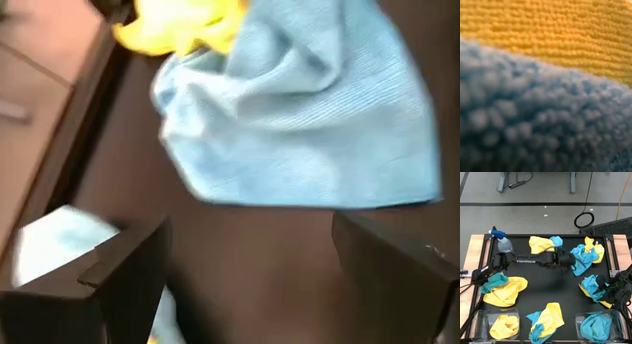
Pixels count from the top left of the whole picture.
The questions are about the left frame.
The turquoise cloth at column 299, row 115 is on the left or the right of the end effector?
right
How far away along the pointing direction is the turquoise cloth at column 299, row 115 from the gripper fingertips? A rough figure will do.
I'd say 11 cm.
